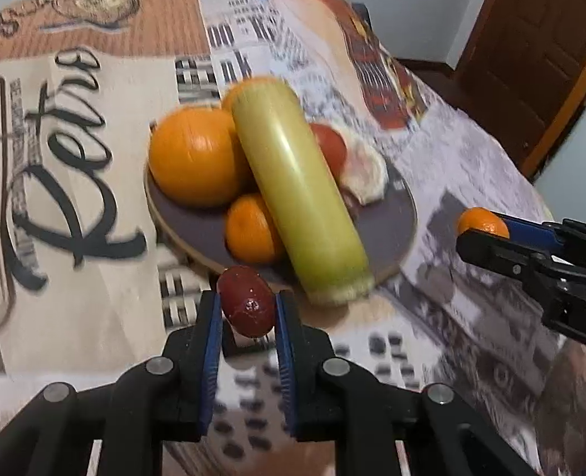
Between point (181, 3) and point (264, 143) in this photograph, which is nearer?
point (264, 143)

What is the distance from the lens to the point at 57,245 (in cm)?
17.4

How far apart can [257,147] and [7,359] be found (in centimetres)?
18.1

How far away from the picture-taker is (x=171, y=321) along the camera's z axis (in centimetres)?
17.2

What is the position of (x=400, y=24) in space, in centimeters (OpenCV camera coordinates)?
(62.3, -113.2, 152.9)

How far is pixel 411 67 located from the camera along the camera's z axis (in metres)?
1.84

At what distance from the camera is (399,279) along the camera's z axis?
22.3 centimetres

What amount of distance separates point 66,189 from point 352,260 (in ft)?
0.64

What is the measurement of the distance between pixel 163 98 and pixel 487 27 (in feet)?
7.03

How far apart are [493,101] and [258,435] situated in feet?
7.26

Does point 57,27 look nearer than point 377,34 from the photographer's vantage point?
Yes

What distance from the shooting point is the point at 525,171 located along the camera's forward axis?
111.8 cm

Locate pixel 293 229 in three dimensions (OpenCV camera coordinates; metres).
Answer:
(0.000, -0.004, 0.156)

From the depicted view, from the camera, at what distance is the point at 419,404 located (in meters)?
0.07

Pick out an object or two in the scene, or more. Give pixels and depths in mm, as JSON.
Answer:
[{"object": "newspaper-print tablecloth", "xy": [38, 166], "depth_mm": 194}, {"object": "small orange", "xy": [252, 228], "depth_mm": 176}, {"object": "small dark red fruit", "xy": [246, 309], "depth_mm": 112}, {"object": "big orange", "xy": [196, 165], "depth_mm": 182}]

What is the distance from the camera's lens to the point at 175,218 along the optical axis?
7.39 inches

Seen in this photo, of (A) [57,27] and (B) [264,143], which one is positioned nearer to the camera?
(B) [264,143]

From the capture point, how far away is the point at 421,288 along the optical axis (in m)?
0.23
